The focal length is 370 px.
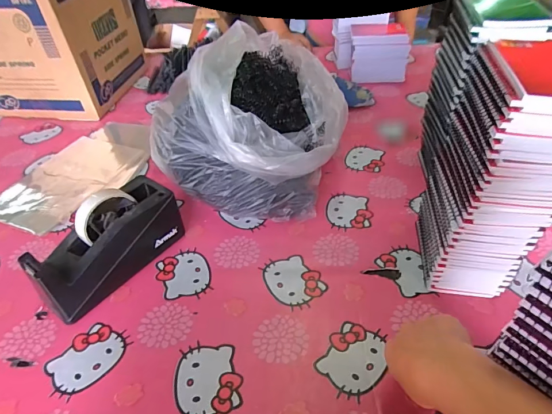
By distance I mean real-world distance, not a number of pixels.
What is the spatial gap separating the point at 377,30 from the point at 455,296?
77.1 centimetres

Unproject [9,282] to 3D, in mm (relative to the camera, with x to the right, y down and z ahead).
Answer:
(-391, 111, 539)

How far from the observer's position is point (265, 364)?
0.431 metres

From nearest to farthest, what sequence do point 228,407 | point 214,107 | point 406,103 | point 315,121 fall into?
point 228,407
point 214,107
point 315,121
point 406,103

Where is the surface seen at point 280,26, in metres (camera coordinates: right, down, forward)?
(0.016, -0.574, 1.167)

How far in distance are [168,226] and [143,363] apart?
0.192 m

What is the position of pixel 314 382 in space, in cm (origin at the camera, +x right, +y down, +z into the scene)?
(4.3, 19.6, 41.1)

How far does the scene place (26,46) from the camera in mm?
793

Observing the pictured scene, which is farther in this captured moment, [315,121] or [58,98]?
[58,98]

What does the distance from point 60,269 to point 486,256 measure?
508 millimetres

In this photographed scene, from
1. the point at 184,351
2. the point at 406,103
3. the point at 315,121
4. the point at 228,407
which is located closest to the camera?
the point at 228,407

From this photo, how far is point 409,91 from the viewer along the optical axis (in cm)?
92.3

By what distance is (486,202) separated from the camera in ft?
1.244

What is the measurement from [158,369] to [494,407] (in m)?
0.344

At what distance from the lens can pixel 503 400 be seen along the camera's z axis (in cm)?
23.9

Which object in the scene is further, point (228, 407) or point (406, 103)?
point (406, 103)

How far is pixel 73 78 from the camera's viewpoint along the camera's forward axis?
824 millimetres

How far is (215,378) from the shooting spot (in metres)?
0.421

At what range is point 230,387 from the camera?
41.3 centimetres

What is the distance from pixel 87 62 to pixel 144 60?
0.286 meters

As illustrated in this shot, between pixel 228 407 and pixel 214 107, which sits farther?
pixel 214 107

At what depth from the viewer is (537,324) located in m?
0.248

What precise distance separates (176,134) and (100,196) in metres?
0.144
